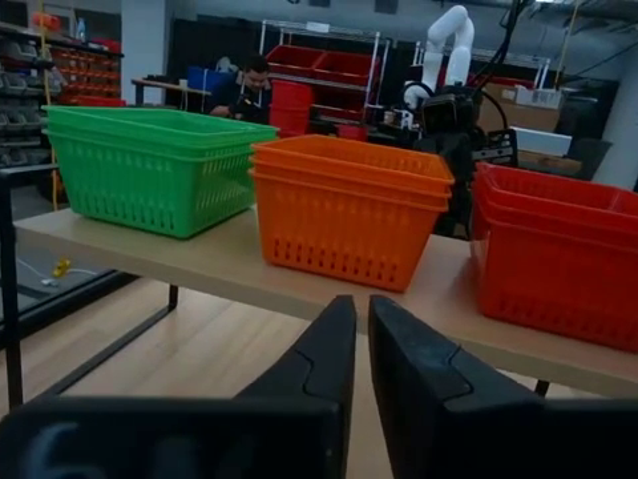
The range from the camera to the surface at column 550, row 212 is 8.0 in.
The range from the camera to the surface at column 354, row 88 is 150.6 in.
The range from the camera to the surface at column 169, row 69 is 199.9 in.
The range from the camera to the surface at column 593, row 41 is 170.4 in.
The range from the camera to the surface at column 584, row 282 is 8.4 in.
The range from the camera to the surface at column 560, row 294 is 8.7 in.
